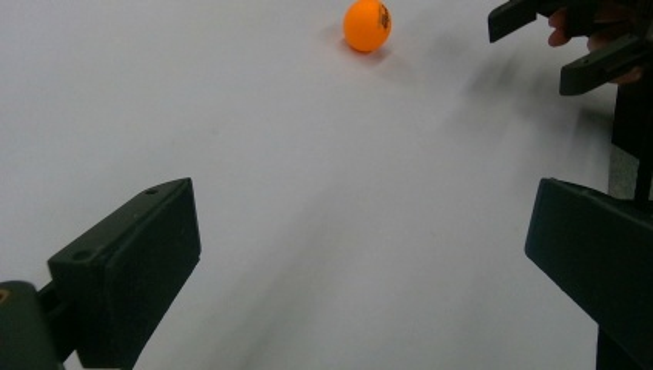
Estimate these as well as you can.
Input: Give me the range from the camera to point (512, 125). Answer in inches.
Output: About 10.8 inches.
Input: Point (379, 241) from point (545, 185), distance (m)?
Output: Just about 0.111 meters.
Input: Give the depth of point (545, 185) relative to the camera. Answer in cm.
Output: Looks like 8.6 centimeters.
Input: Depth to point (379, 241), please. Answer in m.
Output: Its depth is about 0.189 meters.
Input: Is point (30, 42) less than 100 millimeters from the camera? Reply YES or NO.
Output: NO.
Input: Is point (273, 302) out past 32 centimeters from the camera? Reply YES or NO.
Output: NO.
